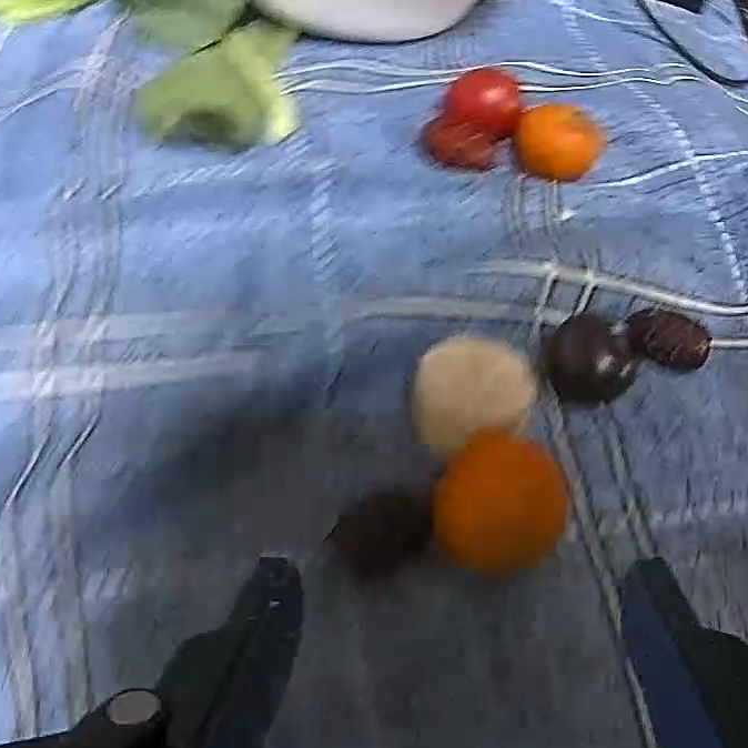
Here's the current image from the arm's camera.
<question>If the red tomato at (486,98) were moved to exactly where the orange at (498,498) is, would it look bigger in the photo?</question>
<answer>yes</answer>
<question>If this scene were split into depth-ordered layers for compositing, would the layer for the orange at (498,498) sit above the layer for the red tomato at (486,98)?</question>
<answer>yes</answer>
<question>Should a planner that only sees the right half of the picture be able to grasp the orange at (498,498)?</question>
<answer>yes</answer>
